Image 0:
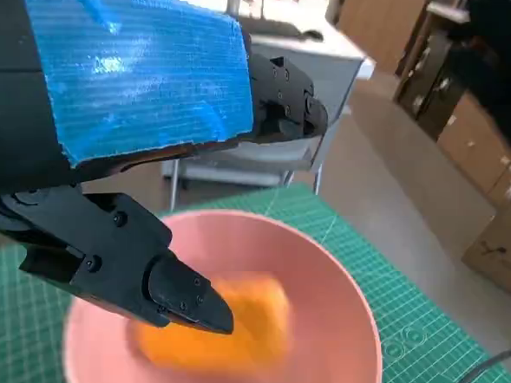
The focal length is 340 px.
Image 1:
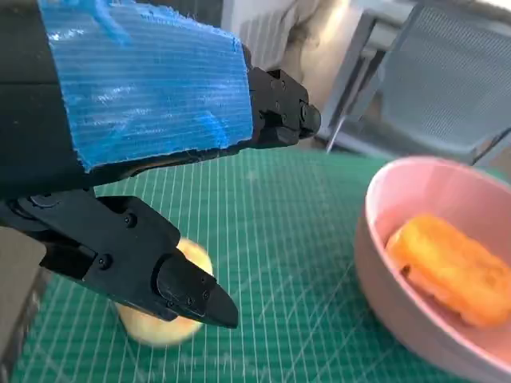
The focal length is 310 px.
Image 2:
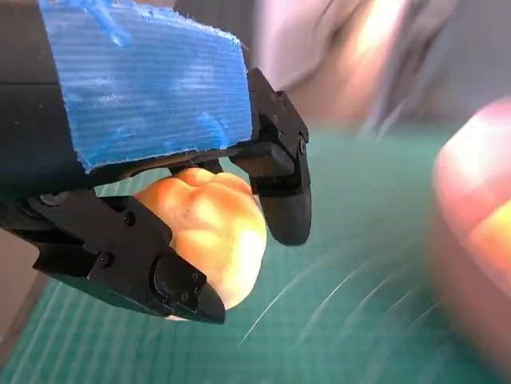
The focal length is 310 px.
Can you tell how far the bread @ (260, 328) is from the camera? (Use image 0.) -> 21cm.
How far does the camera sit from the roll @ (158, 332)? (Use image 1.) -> 22cm.
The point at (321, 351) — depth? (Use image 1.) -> 25cm.
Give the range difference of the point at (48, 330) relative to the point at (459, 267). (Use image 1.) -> -4cm.
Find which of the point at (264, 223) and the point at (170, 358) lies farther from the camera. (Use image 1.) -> The point at (264, 223).
